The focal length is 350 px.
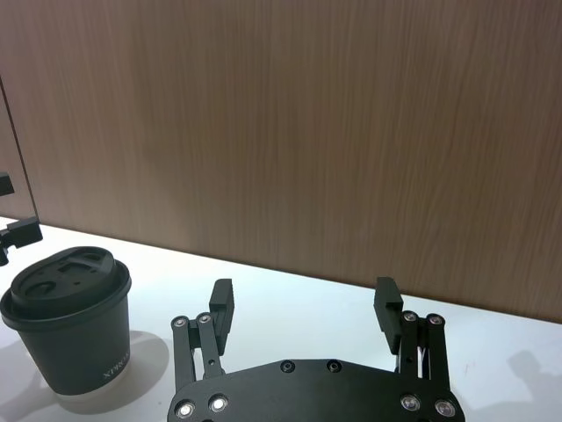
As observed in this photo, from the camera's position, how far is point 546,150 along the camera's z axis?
0.323 m

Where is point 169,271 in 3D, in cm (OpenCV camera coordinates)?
(-15.5, 8.3, 47.5)

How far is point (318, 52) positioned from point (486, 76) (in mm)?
163

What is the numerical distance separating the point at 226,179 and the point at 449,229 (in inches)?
10.90

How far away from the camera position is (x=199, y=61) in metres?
0.406

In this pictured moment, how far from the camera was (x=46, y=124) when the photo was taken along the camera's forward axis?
526 mm

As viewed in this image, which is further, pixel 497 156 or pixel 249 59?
pixel 249 59

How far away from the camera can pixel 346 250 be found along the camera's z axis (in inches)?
17.14

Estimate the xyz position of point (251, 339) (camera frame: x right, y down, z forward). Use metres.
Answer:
(-0.032, 0.133, 0.356)

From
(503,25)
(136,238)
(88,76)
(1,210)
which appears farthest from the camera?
(1,210)

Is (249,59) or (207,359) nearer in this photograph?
(207,359)

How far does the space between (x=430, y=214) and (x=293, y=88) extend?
0.207m

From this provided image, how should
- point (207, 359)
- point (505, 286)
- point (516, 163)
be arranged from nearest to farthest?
point (207, 359) < point (516, 163) < point (505, 286)

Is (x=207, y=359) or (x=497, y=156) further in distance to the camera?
(x=497, y=156)

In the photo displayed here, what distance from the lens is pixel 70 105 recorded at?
496 mm

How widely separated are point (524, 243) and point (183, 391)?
381 millimetres

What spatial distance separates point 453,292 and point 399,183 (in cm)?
15.0

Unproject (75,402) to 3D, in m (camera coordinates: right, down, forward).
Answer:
(-0.172, 0.158, 0.283)

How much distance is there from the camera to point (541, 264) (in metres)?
0.362

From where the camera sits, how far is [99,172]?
526 mm

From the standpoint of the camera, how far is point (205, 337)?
14.4 centimetres

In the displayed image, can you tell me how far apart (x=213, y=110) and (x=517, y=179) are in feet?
1.123

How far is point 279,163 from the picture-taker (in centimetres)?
42.1
